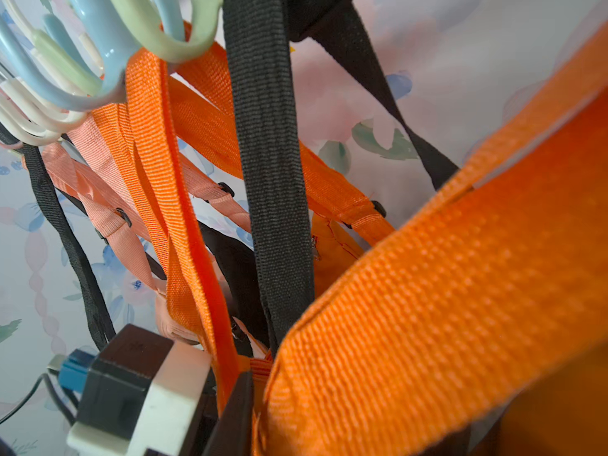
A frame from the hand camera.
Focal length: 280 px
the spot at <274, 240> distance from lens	121 millimetres.
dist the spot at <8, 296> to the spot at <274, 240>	762 millimetres.
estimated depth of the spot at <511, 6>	222 millimetres.
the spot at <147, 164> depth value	118 millimetres.
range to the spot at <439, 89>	277 millimetres.
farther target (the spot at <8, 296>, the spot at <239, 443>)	The spot at <8, 296>.
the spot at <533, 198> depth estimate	60 millimetres.
